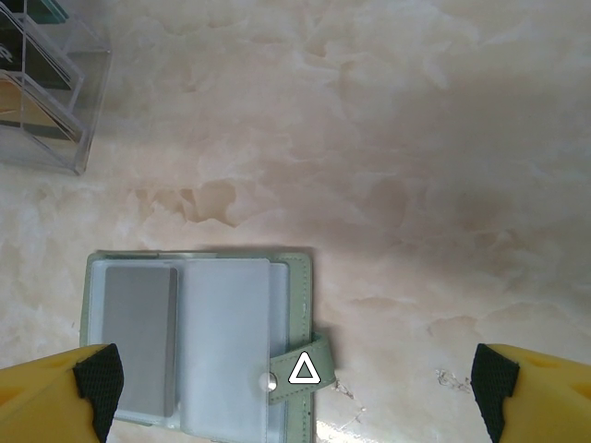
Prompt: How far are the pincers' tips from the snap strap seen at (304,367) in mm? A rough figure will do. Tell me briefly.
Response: About 92 mm from the snap strap seen at (304,367).

